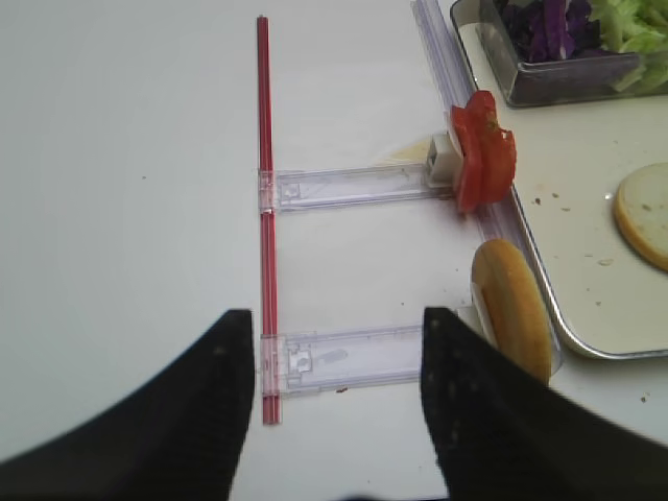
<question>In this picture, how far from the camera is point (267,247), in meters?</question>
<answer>about 0.379 m</answer>
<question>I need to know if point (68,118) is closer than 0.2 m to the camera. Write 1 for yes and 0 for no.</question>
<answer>0</answer>
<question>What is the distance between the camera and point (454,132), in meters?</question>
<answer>about 0.370 m</answer>
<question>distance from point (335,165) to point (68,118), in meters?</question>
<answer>about 0.244 m</answer>
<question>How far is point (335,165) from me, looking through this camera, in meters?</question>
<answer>about 0.422 m</answer>
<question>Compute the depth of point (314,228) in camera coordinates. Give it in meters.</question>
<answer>about 0.389 m</answer>
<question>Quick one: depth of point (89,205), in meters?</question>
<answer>about 0.405 m</answer>
